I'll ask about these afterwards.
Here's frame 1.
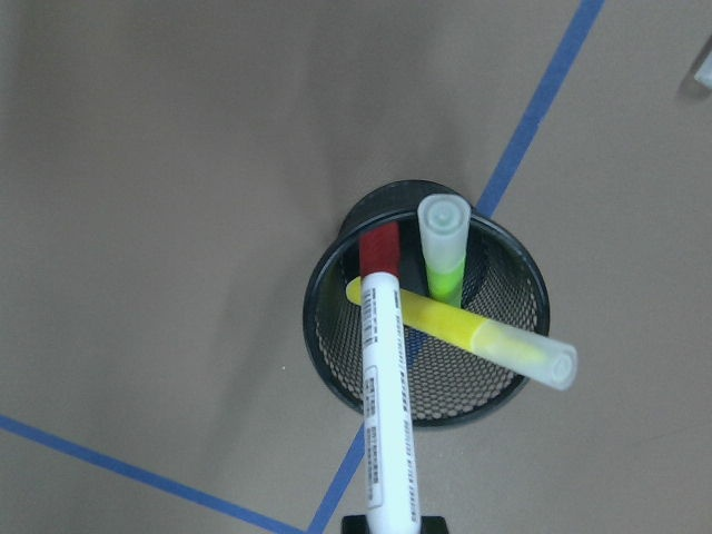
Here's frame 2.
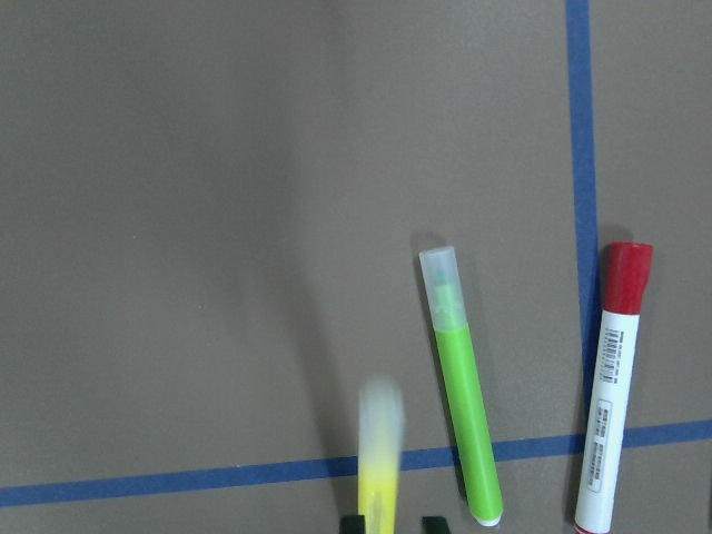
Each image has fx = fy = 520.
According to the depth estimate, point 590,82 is 22cm from the camera.
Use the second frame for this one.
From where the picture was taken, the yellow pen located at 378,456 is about 25cm away.
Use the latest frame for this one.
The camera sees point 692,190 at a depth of 23cm.
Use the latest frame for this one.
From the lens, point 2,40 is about 22cm away.
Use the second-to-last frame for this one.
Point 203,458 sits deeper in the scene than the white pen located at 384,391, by 16cm.
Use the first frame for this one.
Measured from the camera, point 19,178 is 28cm away.
